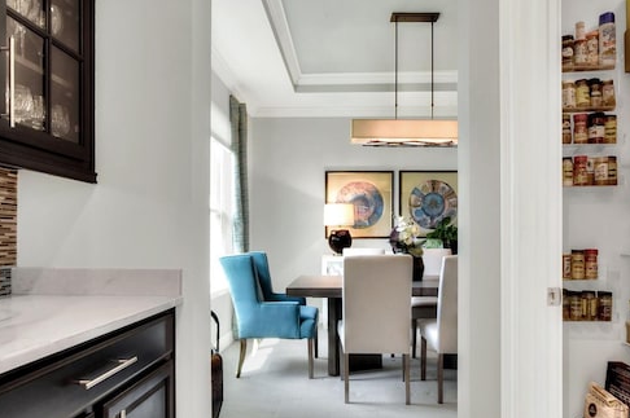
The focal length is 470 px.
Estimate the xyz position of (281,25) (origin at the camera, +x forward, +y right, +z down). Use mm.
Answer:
(3951, -272, -1522)

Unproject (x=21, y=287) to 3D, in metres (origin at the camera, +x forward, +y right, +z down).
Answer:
(1.78, -1.12, 0.30)

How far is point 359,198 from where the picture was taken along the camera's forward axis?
19.2ft

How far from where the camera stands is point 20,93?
4.89 ft

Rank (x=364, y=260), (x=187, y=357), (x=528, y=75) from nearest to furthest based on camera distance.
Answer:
(x=528, y=75)
(x=187, y=357)
(x=364, y=260)

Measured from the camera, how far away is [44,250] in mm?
1796

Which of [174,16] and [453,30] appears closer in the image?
[174,16]

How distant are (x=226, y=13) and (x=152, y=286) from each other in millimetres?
2371

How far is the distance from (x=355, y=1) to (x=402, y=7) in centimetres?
40

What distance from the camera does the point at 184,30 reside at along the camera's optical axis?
1.84 metres

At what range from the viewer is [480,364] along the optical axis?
1.65 m

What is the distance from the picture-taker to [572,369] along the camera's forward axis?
1.80 metres

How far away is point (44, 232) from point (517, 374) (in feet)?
5.86

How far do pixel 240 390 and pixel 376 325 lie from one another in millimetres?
1122

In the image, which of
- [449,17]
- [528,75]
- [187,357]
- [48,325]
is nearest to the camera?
[48,325]

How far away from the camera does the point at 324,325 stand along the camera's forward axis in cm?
574

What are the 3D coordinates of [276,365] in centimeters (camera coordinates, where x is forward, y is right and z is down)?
(398, -33, 136)

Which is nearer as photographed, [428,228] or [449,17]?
[449,17]

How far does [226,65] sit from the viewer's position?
4.53 m

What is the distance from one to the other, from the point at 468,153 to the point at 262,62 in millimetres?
3092

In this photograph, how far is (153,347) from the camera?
156 centimetres

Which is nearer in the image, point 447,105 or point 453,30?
point 453,30

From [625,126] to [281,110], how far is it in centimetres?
451
